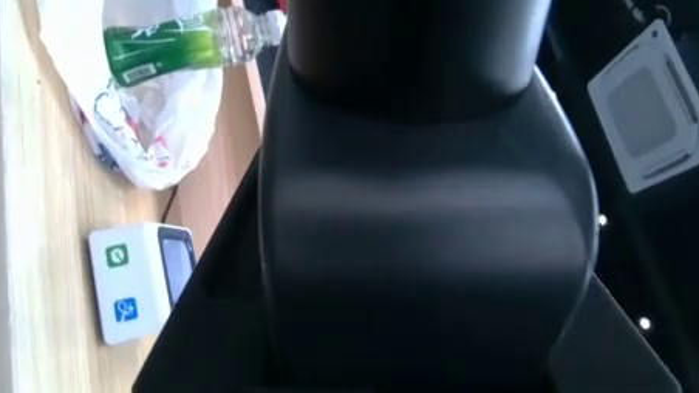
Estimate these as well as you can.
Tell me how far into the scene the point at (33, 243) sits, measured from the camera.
13.6 inches

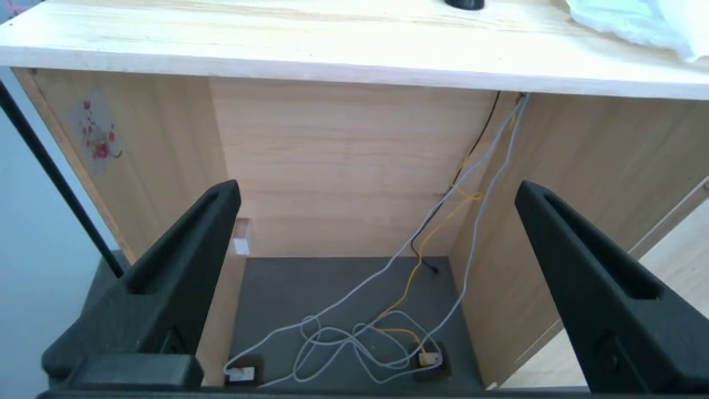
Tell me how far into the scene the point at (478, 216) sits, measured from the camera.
46.0 inches

